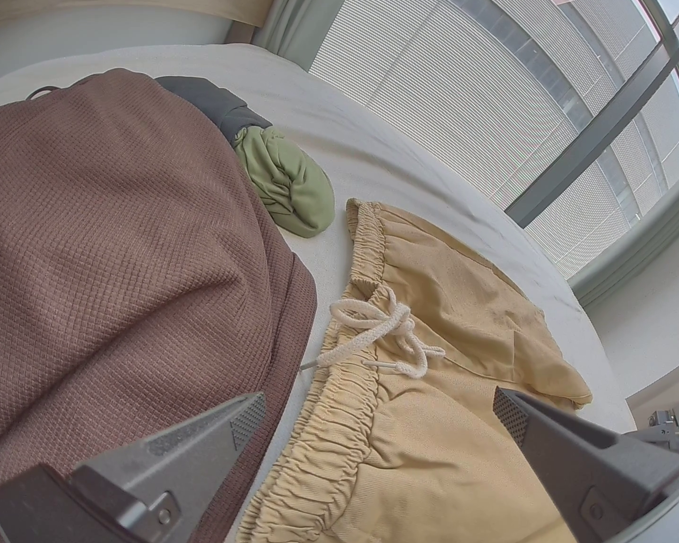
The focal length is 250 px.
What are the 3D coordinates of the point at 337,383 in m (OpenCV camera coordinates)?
(-0.002, 0.059, 0.122)

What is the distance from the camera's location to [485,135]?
3.275 ft

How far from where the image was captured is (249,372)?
121mm

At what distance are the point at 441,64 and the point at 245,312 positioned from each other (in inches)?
49.97

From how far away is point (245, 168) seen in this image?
0.203m

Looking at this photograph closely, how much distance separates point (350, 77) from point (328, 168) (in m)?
0.941

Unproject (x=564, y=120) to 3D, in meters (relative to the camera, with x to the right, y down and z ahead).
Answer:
(1.154, -0.817, 0.829)

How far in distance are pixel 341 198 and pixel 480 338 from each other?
229 mm

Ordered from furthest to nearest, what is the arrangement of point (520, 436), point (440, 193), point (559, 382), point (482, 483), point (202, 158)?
point (440, 193)
point (559, 382)
point (202, 158)
point (482, 483)
point (520, 436)

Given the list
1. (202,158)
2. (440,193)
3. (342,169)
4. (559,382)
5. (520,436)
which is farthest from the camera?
(440,193)

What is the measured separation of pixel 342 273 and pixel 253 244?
0.299 feet

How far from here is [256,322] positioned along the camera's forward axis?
13.4 cm

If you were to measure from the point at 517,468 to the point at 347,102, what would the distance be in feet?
3.125

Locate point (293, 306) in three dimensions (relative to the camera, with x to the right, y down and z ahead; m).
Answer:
(-0.031, 0.024, 0.166)

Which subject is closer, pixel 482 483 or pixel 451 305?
pixel 482 483

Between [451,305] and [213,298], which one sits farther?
[451,305]

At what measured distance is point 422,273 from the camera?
0.689 feet

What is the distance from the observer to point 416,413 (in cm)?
12.3

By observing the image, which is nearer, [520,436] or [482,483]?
[520,436]

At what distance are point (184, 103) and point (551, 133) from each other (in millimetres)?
1563

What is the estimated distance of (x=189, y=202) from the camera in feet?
0.440

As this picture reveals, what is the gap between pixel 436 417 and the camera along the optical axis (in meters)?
0.126

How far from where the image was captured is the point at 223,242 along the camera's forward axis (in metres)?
0.136
